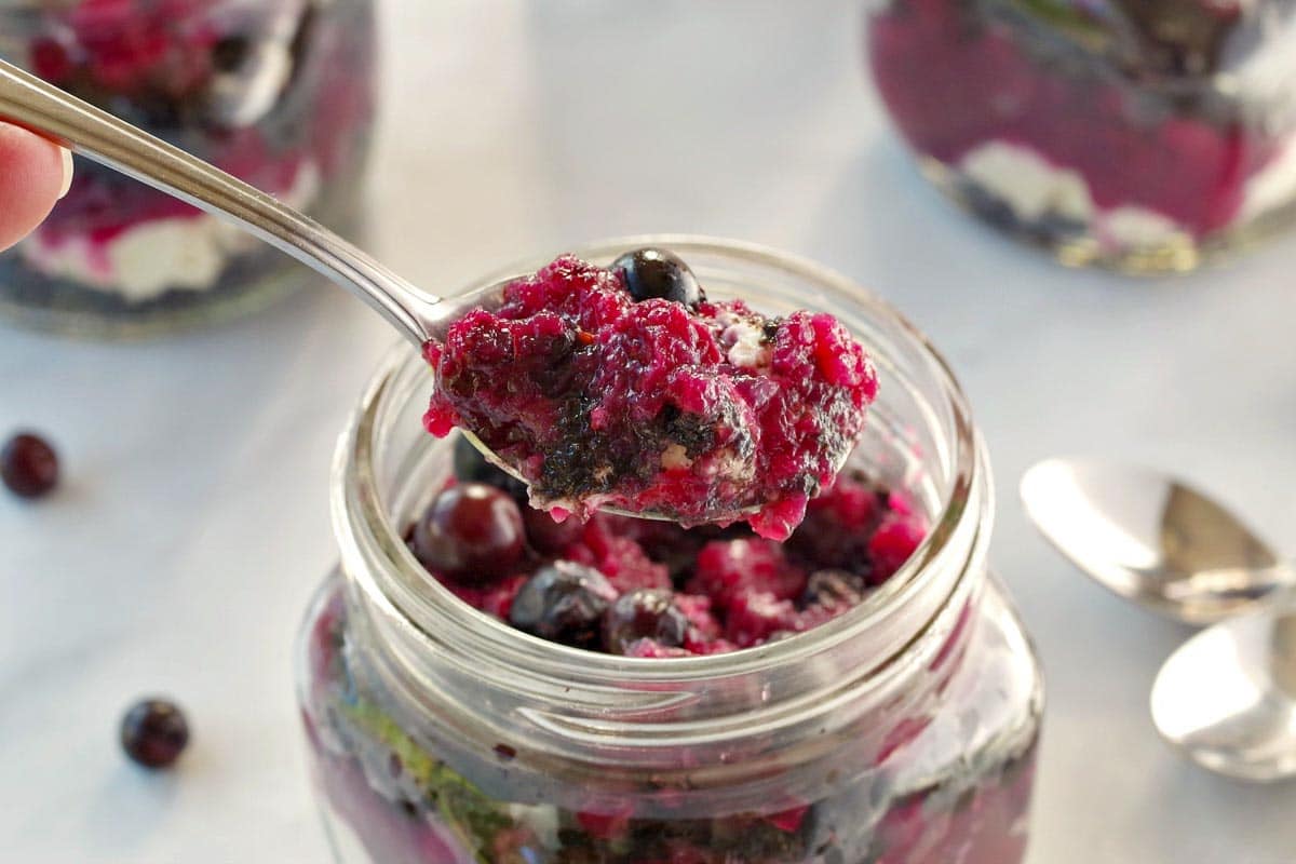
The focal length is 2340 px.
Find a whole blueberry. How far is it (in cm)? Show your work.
Pixel: (564, 604)
Endpoints: (508, 611), (616, 596)
Size in the image = √((616 − 508)² + (611 − 596)²) = 109 px
Physical size ≈ 1.2 cm
Depth = focal length × physical size ÷ size in the image = 2340 × 1.2 ÷ 109 = 25.8 cm
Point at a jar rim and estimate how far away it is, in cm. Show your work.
Pixel: (622, 670)
Endpoints: (342, 545), (985, 468)
Size in the image = √((985 − 342)² + (545 − 468)²) = 648 px
Physical size ≈ 7.1 cm
Depth = focal length × physical size ÷ size in the image = 2340 × 7.1 ÷ 648 = 25.6 cm
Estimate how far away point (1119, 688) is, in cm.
32.3
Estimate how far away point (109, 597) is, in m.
0.341
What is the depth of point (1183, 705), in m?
0.314
